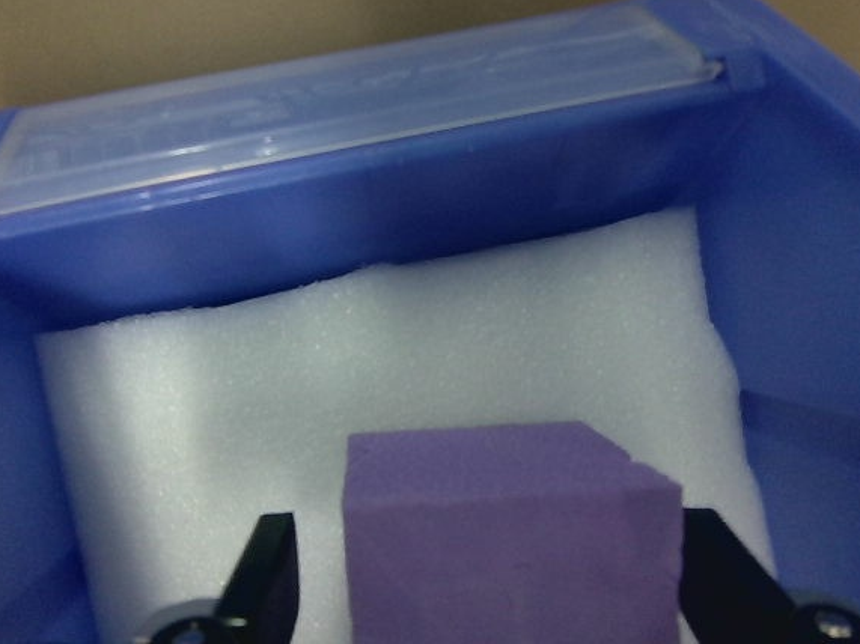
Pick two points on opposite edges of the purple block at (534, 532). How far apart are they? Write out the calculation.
Real size ≈ 5.7 cm
Edge pixels: (345, 532), (681, 532)
Apparent size = 681 - 345 = 336 px
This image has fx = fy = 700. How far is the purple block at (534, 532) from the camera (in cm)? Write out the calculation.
Distance from the camera = focal length × real size / apparent size = 700 × 5.7 / 336 = 11.9 cm
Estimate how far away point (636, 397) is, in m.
0.18
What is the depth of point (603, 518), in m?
0.12
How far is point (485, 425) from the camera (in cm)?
17.9
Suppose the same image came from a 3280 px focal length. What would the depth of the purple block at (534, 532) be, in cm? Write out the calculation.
Distance from the camera = focal length × real size / apparent size = 3280 × 5.7 / 336 = 55.6 cm
